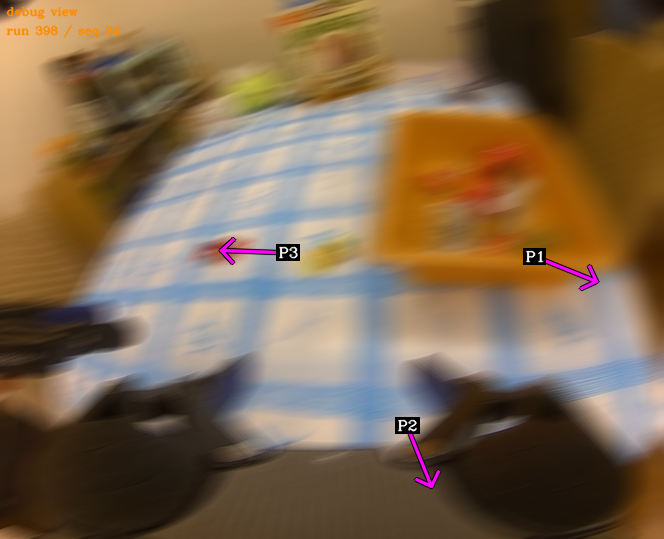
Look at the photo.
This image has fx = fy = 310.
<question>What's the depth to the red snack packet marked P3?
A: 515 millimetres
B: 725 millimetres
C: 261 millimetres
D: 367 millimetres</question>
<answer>D</answer>
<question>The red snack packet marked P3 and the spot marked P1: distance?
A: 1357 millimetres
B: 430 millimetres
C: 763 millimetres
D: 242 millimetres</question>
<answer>B</answer>
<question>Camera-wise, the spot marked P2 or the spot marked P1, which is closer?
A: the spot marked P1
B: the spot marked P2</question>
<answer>B</answer>
